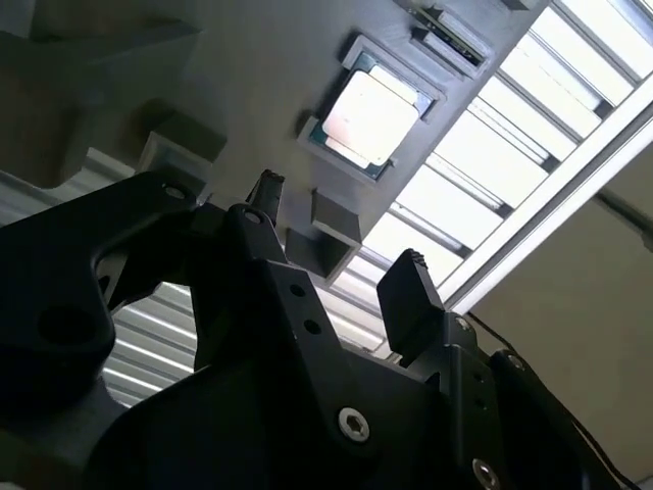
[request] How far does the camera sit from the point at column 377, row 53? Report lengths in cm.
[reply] 20.4 centimeters.
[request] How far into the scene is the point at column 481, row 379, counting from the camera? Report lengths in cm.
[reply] 9.2 centimeters.
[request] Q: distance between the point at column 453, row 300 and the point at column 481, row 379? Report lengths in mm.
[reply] 232 millimeters.
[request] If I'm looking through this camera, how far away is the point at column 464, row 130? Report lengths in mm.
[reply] 243 millimeters.
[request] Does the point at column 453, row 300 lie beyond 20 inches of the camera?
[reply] No.
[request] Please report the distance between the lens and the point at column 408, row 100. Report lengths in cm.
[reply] 21.5 centimeters.
